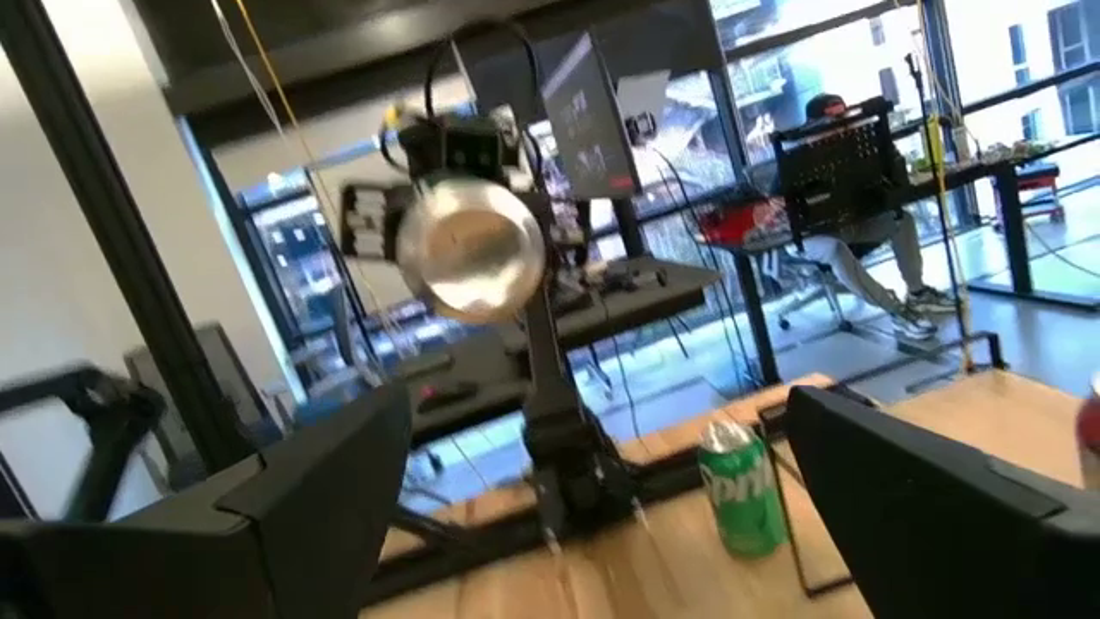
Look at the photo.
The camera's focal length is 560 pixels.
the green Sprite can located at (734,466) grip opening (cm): 6.4
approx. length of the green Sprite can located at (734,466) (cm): 13.3
